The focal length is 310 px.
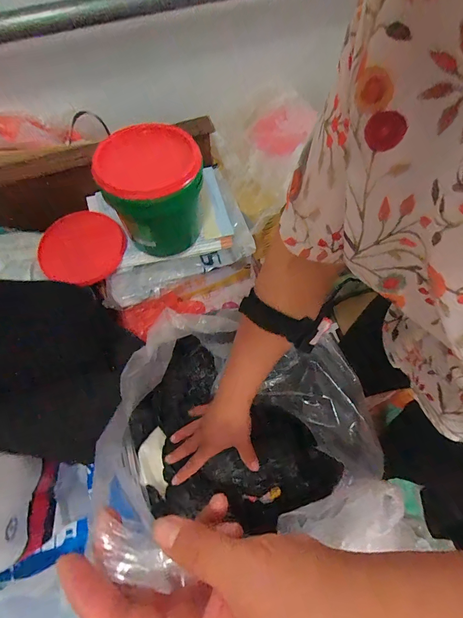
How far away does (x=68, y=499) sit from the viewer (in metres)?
0.58

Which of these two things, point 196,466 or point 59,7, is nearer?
point 196,466

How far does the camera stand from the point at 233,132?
2.656ft

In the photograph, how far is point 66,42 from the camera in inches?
23.31

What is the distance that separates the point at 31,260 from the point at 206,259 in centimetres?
38.4

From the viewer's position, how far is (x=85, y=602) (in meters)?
0.15

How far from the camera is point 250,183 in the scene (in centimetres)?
78.2

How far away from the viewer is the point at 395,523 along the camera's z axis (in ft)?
1.29

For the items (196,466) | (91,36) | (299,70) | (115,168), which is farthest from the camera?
(299,70)

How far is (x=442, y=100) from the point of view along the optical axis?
0.591 ft

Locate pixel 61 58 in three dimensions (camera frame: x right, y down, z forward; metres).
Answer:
(-0.352, -0.521, 0.647)

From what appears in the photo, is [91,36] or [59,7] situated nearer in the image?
[59,7]

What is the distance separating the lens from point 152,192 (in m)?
0.51

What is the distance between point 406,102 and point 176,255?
0.57m

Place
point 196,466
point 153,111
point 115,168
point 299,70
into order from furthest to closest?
point 153,111
point 299,70
point 115,168
point 196,466

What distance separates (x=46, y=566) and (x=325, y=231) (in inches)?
28.76

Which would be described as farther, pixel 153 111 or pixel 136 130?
pixel 153 111

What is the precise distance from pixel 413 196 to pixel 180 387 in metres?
0.51

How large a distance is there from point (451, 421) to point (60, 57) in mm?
922

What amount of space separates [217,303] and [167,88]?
705 mm

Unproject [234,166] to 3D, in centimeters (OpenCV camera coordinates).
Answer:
(0.7, -36.8, 80.2)

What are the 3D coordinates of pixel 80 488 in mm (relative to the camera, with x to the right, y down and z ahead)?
(-294, 350, 607)

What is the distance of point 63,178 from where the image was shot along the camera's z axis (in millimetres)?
700
